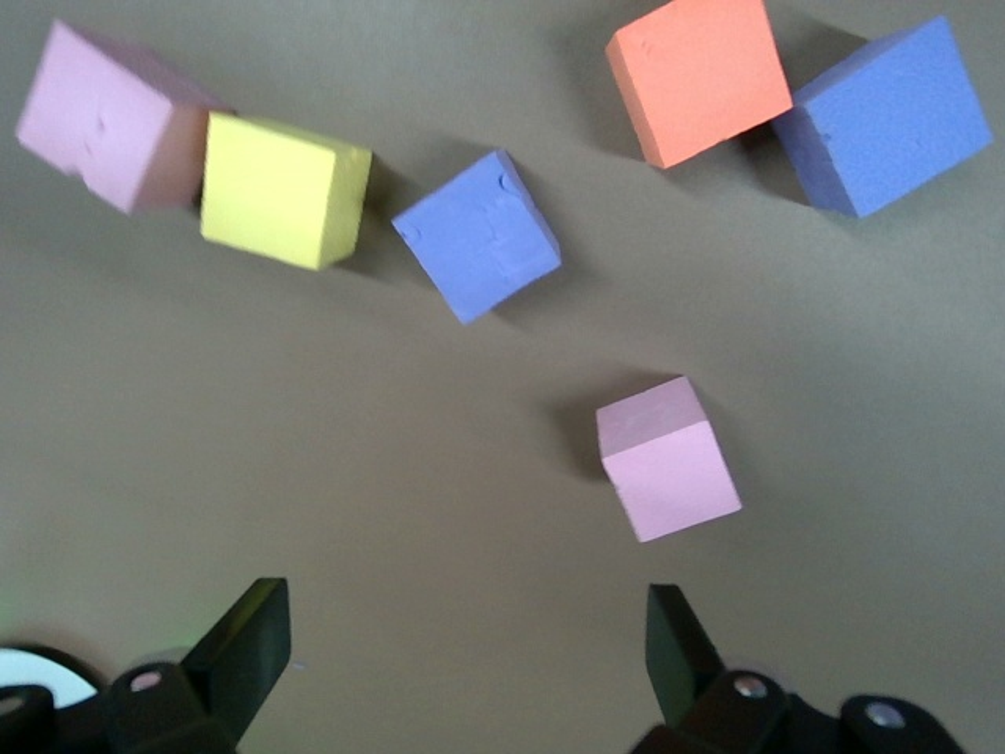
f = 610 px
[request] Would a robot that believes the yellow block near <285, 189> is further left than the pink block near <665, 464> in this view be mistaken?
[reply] no
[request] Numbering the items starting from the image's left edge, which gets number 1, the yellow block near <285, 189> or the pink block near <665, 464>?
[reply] the yellow block
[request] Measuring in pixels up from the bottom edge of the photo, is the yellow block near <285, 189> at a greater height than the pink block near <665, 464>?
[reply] yes
